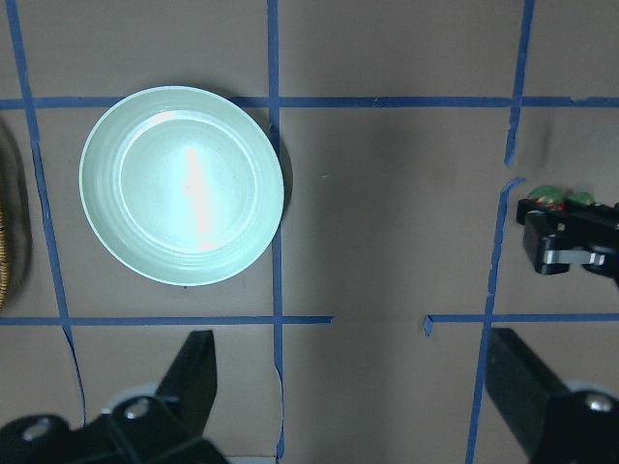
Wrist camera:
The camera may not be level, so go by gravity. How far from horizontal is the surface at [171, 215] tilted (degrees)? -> 3°
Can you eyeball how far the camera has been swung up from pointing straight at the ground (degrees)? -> 17°
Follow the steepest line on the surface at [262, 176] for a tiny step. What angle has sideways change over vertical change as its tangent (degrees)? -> 63°
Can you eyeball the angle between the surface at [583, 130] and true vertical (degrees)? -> 90°
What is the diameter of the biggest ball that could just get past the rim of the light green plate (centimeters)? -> 18.7 cm
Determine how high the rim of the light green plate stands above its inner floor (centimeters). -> 2.0 cm
